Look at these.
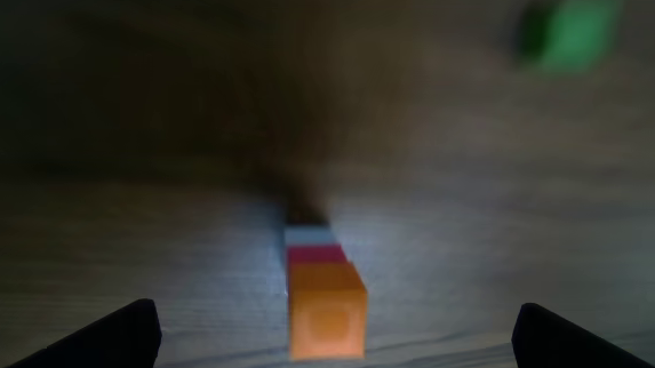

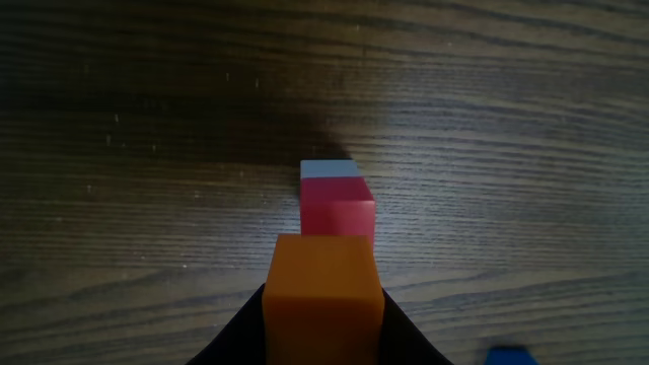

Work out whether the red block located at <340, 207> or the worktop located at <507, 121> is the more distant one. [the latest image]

the worktop

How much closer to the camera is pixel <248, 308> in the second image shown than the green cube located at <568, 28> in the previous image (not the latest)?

94 mm

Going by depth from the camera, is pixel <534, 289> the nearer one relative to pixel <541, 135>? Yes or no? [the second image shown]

no

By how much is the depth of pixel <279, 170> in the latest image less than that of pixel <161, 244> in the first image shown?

34 mm

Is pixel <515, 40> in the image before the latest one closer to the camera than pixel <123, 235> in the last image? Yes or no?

no

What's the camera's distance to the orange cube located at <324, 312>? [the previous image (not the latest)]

129 mm

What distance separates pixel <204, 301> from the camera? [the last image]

183 mm

